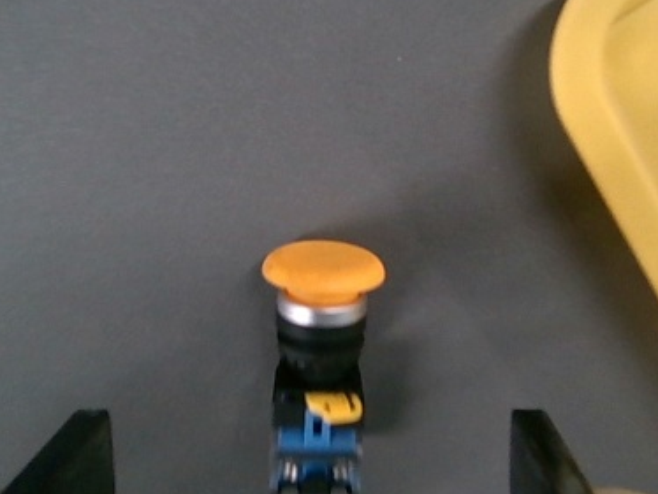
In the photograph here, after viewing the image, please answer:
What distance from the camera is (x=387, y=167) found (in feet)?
0.746

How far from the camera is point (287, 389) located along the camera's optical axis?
8.69 inches

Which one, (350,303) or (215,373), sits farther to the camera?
(215,373)

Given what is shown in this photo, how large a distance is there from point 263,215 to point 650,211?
122mm

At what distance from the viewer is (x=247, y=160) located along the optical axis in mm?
225

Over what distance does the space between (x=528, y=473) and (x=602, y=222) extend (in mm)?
127

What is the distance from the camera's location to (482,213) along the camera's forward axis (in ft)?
0.764

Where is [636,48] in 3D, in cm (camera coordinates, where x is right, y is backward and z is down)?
(10.0, -21.4, -6.5)

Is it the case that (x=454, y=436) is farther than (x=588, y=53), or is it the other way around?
(x=454, y=436)

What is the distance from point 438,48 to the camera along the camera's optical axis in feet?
0.708

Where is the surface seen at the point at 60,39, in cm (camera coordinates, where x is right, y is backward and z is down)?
(-8.5, -21.2, -6.6)

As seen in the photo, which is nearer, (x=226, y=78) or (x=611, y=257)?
(x=226, y=78)

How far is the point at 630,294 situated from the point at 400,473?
0.353 ft

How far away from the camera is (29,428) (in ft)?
0.823

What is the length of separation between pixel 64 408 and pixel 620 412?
20.4 centimetres

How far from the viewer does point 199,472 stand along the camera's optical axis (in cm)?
25.9

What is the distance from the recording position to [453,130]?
0.224 metres

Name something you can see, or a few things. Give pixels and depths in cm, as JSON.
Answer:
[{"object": "orange-capped button", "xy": [321, 359], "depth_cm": 21.7}]
